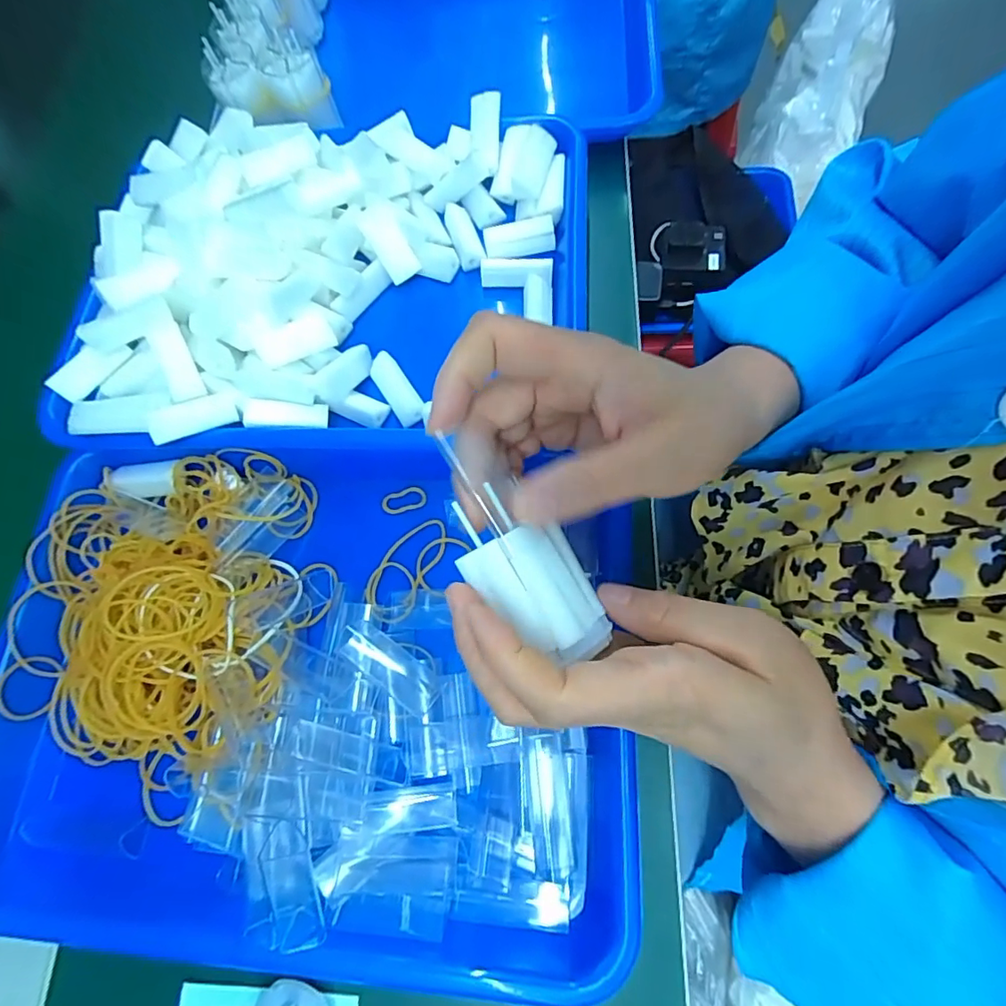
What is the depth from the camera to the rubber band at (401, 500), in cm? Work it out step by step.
Edge pixels: (381, 508), (426, 493)
True size across the view ≈ 2.8 cm
Size in the image = sqrt((426 - 381)^2 + (508 - 493)^2) = 47 px
Focal length ≈ 520 px
Depth = focal length * true size / size in the image = 520 * 2.8 / 47 = 31.0 cm
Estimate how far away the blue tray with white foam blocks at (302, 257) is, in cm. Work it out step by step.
Edge pixels: (91, 280), (553, 250)
True size across the view ≈ 29.7 cm
Size in the image = sqrt((553 - 91)^2 + (280 - 250)^2) = 463 px
Depth = focal length * true size / size in the image = 520 * 29.7 / 463 = 33.4 cm
